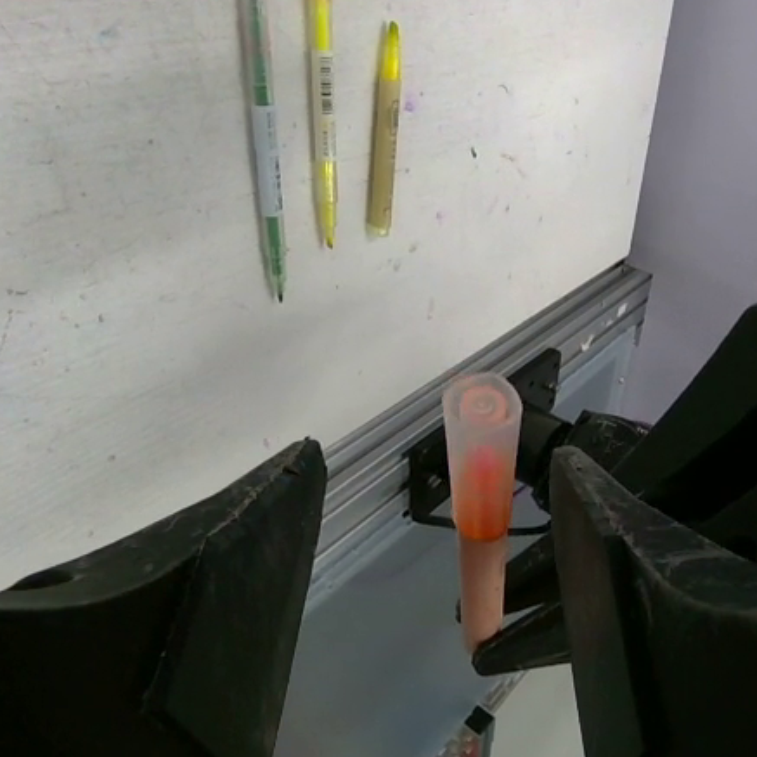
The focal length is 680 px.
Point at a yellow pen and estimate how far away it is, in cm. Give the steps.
Location: (388, 97)
Opposite edges: (378, 234), (393, 24)
Size in the image = sqrt((393 - 378)**2 + (234 - 24)**2) = 211 px
True size ~ 10.3 cm
Distance = focal length * true size / size in the image = 680 * 10.3 / 211 = 33.2 cm
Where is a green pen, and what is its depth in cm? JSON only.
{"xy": [257, 38], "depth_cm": 27.4}
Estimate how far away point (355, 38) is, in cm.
31.9
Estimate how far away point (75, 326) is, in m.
0.263
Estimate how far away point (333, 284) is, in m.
0.370
